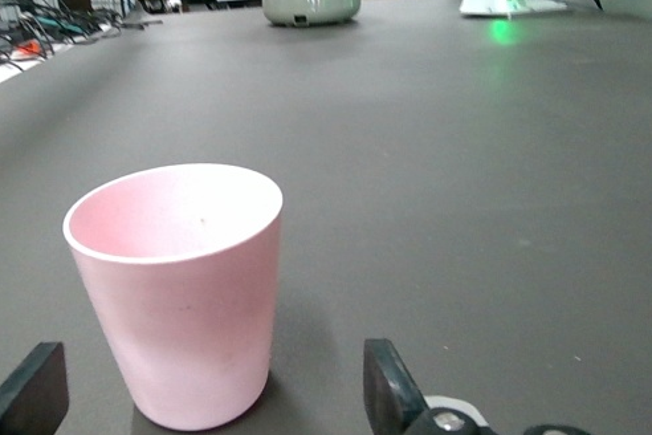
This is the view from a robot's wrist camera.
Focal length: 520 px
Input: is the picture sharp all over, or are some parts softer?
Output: the image is a bit soft and grainy overall, with a bright washed-out patch inside the pink item.
Input: vertical gripper-frame offset to the cup seen at <175, 291>? Tell me briefly.
Output: Should be 1.2 in up.
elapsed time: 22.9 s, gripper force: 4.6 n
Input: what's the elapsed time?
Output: 22.9 s
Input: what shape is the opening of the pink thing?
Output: it's round, and looks like an oval from this angle.
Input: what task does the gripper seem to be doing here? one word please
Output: grasping
Input: By how much, and which way, is the cup seen at <175, 291> off to the side of the gripper? Tell me briefly.
Output: Looks like 0.5 in left.
